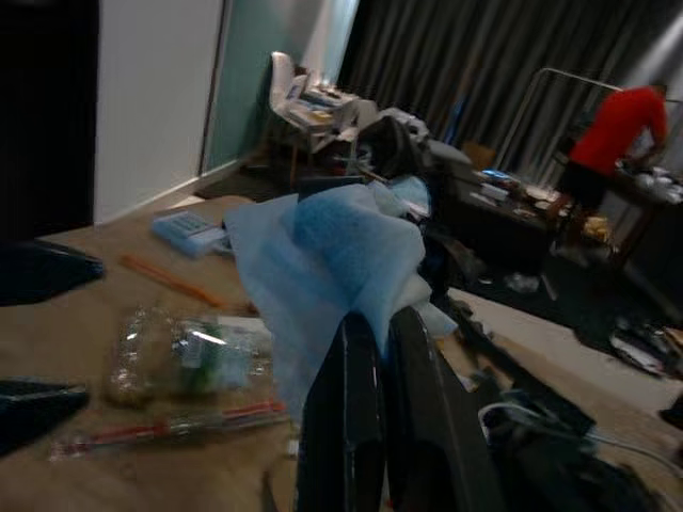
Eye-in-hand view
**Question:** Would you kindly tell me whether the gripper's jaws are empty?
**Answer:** No, they are not.

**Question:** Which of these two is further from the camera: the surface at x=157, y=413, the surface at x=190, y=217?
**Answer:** The surface at x=190, y=217

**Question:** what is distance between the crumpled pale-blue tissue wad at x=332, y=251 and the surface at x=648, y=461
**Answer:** 49.6 centimetres

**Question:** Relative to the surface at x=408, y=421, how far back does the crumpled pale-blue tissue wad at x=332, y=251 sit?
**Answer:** 5.1 centimetres

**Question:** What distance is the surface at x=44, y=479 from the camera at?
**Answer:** 27.0 centimetres

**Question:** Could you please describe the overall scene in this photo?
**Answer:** A dark gripper holds a crumpled, pale-blue tissue or cloth above a brown surface scattered with small items, including a clear plastic package. Behind it is a cluttered room with a white chair, dark curtains and a person in a red top bending over a table. The view is tilted and somewhat blurry.

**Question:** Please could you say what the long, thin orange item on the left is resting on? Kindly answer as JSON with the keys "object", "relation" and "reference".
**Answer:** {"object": "long, thin orange item", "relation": "on", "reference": "brown surface"}

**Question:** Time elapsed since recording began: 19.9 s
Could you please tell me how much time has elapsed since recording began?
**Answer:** 19.9 s

